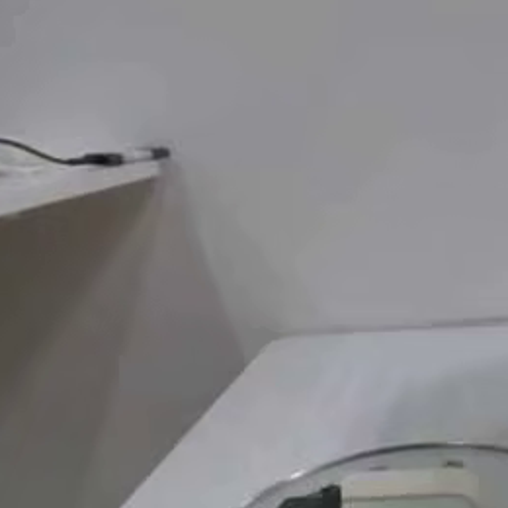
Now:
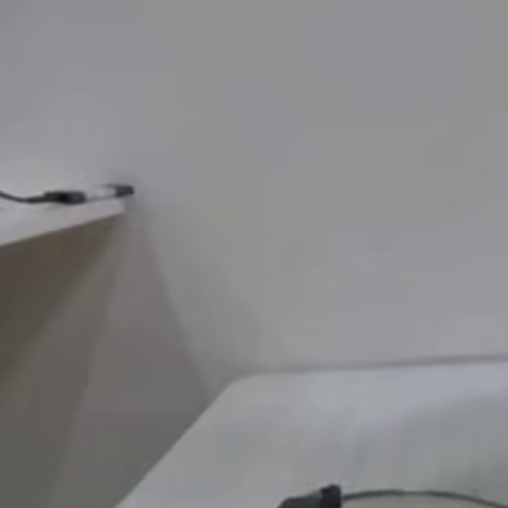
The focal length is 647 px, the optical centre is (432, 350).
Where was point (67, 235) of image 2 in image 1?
[105, 197]
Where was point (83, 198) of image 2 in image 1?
[121, 160]
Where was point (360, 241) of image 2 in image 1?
[393, 202]
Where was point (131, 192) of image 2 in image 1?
[167, 154]
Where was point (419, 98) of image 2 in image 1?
[453, 56]
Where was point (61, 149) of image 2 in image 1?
[98, 112]
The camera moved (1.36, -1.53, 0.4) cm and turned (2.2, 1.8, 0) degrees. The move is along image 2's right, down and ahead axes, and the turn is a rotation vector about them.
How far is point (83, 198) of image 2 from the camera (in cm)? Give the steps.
Same point in image 1: (121, 160)
Lens distortion: small
Corrected for the turn = (121, 160) rotated by (-2.2, -1.8, 0) degrees = (99, 184)
Parallax in x = 99 - 83 = 16 px
Pixels from centre = 99 - 432 = -333 px
Depth = (focal length * move right - pixels from centre * move ahead) / parallax = (647 * 1.36 - (-333) * 0.4) / 16 = (879.92 - (-133.2)) / 16 = 1013.12 / 16 = 63.3 cm
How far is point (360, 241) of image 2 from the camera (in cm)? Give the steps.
Same point in image 1: (393, 202)
Lens distortion: small
Corrected for the turn = (393, 202) rotated by (-2.2, -1.8, 0) degrees = (373, 228)
Parallax in x = 373 - 360 = 13 px
Pixels from centre = 373 - 432 = -59 px
Depth = (focal length * move right - pixels from centre * move ahead) / parallax = (647 * 1.36 - (-59) * 0.4) / 13 = (879.92 - (-23.6)) / 13 = 903.52 / 13 = 69.5 cm
